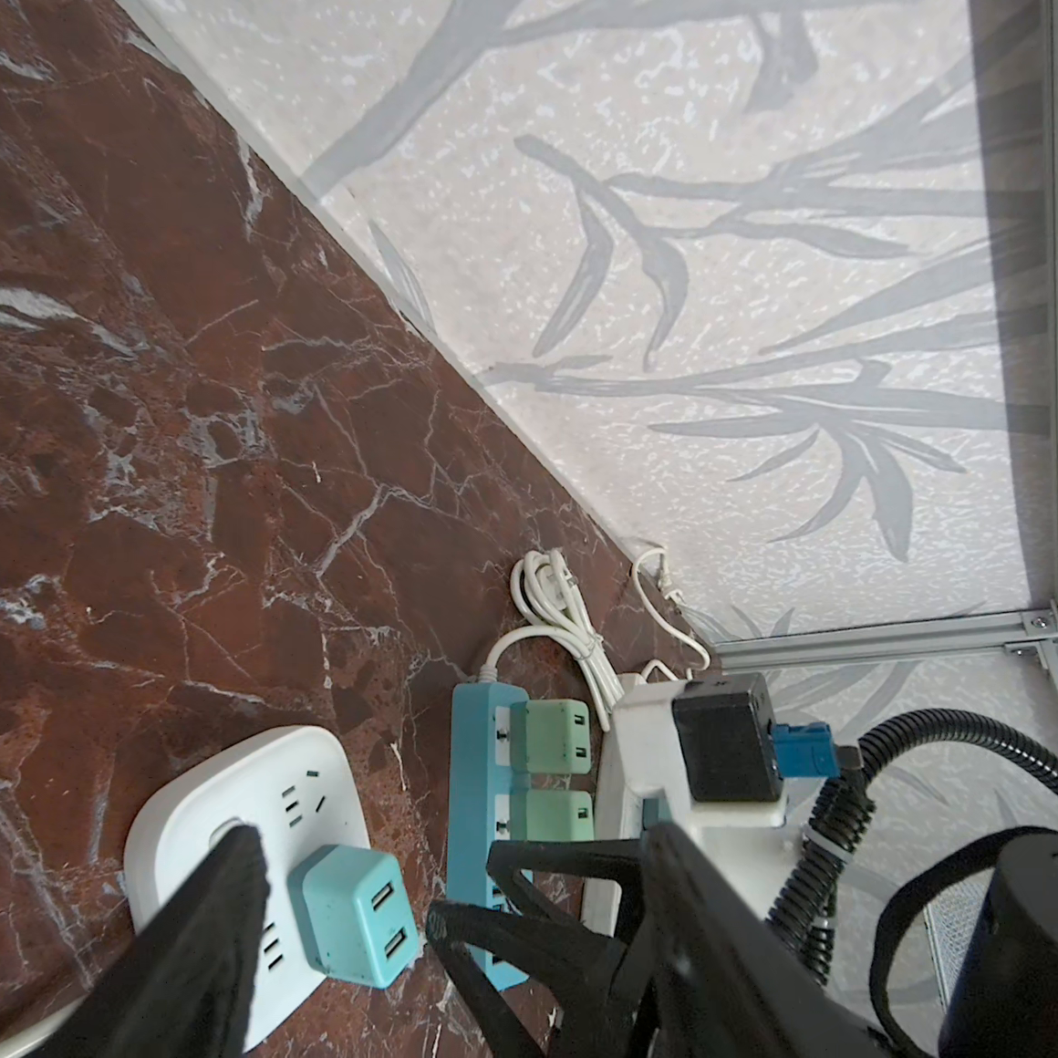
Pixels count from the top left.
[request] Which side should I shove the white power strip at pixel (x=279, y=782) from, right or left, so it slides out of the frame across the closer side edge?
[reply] Right.
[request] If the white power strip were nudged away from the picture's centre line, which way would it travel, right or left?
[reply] Left.
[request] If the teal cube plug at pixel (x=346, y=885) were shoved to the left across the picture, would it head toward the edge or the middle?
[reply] The edge.
